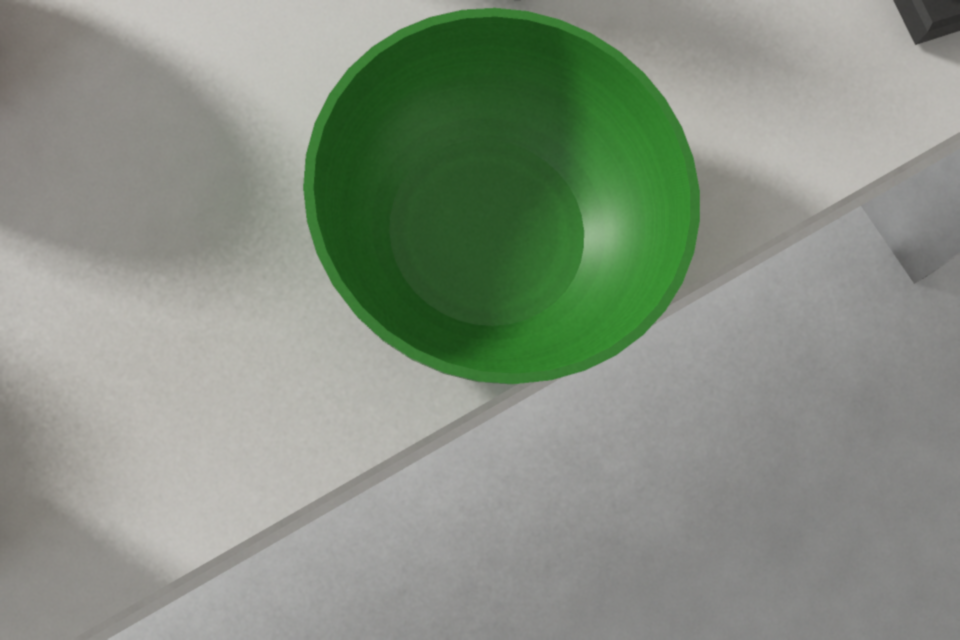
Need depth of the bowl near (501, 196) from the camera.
45.3 cm
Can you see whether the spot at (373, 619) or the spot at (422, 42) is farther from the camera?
the spot at (373, 619)
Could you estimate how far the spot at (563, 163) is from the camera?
45.6 cm
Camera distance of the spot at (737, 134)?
47.5 cm
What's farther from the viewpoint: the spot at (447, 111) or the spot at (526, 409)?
the spot at (526, 409)
